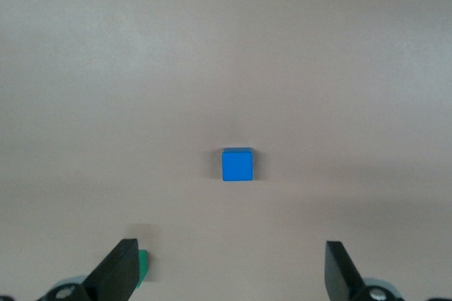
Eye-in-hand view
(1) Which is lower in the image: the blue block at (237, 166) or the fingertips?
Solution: the fingertips
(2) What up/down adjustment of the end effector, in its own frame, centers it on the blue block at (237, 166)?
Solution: 3.9 centimeters down
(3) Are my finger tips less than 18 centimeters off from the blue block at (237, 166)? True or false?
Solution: false
